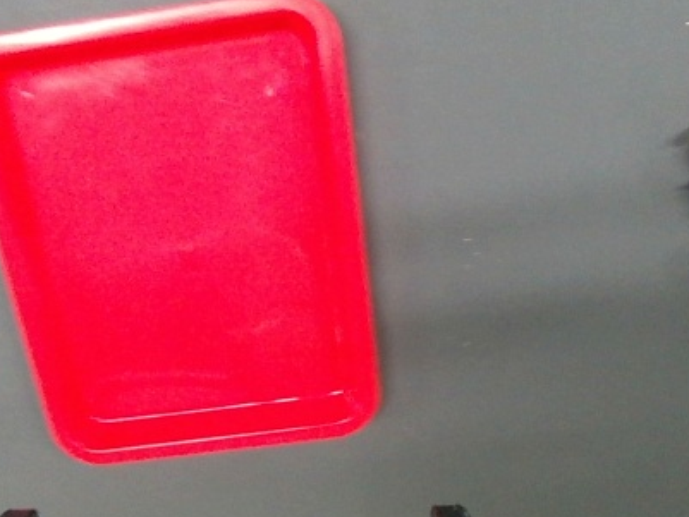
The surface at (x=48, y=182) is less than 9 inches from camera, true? No.
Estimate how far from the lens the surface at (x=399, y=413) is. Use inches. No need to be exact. Around 22 inches.
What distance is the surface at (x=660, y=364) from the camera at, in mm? Around 564 millimetres.
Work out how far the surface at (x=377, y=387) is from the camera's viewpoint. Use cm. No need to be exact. Around 54 centimetres.
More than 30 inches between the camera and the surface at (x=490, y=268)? No.
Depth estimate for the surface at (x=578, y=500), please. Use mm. Around 595 millimetres.
